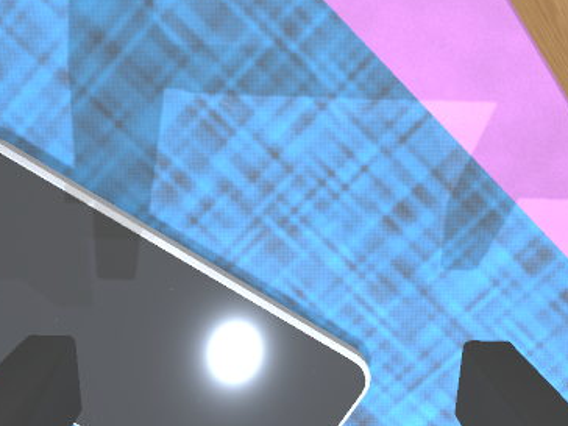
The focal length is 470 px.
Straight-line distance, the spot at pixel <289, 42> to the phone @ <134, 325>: 11 centimetres.
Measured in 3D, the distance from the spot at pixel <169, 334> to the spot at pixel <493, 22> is 15 centimetres.
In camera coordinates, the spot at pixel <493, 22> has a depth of 15 centimetres.
